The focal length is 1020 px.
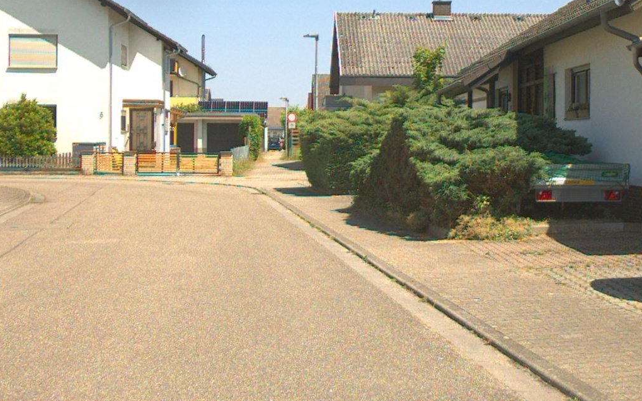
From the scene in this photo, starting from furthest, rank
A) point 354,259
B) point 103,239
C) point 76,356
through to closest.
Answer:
point 103,239 > point 354,259 > point 76,356

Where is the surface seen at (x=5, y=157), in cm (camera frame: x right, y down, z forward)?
(-1210, -159, 3915)

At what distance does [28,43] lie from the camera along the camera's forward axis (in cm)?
4194

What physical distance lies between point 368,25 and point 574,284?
38348mm

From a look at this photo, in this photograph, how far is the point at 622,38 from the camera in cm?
1737

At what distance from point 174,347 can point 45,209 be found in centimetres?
1553

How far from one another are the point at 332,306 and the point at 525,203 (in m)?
7.80

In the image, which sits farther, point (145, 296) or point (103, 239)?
point (103, 239)

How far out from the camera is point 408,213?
17861 millimetres

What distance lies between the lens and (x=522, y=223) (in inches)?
601

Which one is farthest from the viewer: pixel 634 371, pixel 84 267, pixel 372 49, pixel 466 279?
pixel 372 49

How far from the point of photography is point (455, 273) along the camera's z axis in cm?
1160

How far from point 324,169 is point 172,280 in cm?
1580

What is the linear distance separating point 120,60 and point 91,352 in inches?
1519

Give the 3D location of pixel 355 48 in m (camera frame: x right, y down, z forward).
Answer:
(1.57, -6.56, 45.75)

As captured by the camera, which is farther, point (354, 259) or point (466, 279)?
point (354, 259)

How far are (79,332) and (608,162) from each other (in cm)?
1000

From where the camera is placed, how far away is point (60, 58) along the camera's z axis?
4197cm

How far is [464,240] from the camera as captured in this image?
1499 centimetres

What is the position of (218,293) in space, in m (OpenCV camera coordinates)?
(-1.01, 0.88, 10.12)

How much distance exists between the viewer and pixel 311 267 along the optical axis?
12.3 metres

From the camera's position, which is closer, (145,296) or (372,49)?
(145,296)

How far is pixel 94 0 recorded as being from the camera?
4193 centimetres
